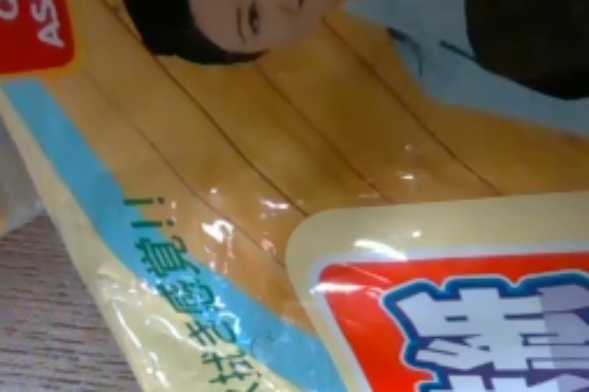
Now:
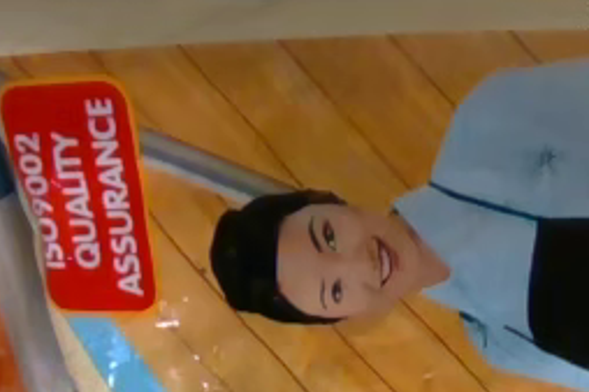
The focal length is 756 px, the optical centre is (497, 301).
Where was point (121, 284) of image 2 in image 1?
[42, 35]
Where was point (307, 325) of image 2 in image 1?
[228, 66]
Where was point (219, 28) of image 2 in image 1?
out of view
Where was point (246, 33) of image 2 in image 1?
out of view
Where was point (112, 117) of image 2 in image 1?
out of view
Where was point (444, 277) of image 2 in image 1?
out of view
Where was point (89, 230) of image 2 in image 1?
out of view
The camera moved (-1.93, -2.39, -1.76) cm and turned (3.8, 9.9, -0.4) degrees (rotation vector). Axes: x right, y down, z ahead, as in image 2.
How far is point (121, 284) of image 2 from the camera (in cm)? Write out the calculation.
In image 1: (42, 35)
Lens distortion: too large to triangulate
Depth ≈ 9.7 cm
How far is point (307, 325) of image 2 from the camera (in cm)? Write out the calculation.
In image 1: (228, 66)
Lens distortion: small
Corrected for the turn = (228, 66) rotated by (-3.8, -9.9, 0.4) degrees = (78, 101)
Shift in x = 78 - 307 = -229 px
Pixels from centre = 78 - 497 = -419 px
Depth = (focal length · move right - pixels from centre · move ahead) / shift = (756 · (-1.93) - (-419) · (-1.76)) / (-229) = (-1459.08 - 737.44) / (-229) = -2196.52 / (-229) = 9.6 cm
